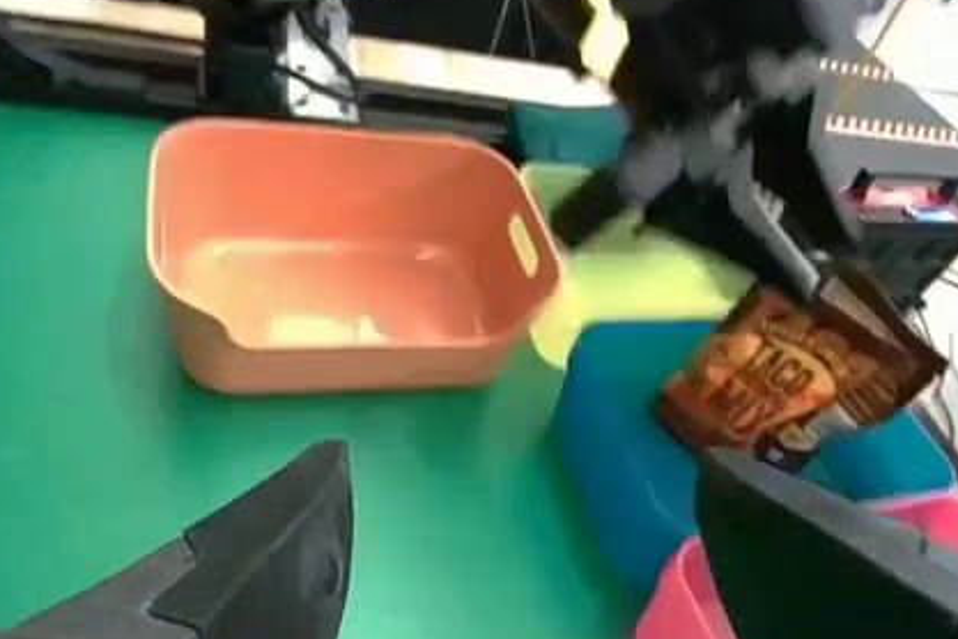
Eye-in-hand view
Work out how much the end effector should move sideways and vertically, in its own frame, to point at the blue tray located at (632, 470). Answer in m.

0.065 right, then 0.118 down

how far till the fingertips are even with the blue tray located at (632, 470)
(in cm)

20.5

